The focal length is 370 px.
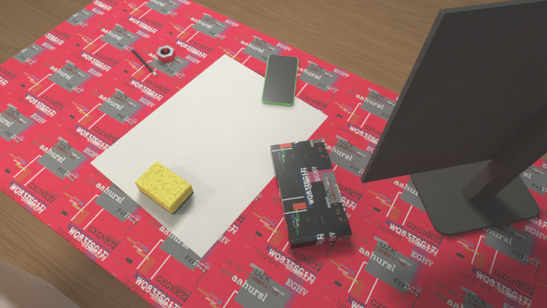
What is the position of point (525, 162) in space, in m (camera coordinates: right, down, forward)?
(0.412, 0.013, 0.603)

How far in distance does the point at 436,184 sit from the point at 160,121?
59.7 centimetres

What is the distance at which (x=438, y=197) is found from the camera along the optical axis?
0.724 m

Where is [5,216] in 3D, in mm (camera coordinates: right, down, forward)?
(-1187, 275, 1636)

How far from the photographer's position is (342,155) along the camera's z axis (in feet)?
2.567

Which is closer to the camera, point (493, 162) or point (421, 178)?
point (493, 162)

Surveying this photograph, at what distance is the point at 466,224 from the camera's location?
69.5 cm

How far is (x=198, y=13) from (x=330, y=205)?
0.665 meters

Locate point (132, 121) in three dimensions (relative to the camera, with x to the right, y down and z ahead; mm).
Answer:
(-313, -71, 817)

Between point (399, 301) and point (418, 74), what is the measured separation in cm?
41.4

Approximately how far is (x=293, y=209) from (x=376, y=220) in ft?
0.537

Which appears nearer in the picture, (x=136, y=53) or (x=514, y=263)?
(x=514, y=263)

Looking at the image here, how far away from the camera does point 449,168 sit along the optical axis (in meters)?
0.759

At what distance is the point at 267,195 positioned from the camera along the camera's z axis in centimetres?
72.9

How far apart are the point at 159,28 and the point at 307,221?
0.663m

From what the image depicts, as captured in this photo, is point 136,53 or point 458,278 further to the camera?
point 136,53

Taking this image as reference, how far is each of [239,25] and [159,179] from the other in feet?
1.659

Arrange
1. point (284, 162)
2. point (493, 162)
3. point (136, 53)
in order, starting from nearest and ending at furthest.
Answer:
1. point (493, 162)
2. point (284, 162)
3. point (136, 53)

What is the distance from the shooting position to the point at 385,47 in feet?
7.431

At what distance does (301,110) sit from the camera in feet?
2.768

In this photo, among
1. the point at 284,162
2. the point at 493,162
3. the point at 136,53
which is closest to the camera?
the point at 493,162

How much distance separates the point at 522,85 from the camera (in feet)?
1.491

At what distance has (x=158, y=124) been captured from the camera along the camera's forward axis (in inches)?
32.03
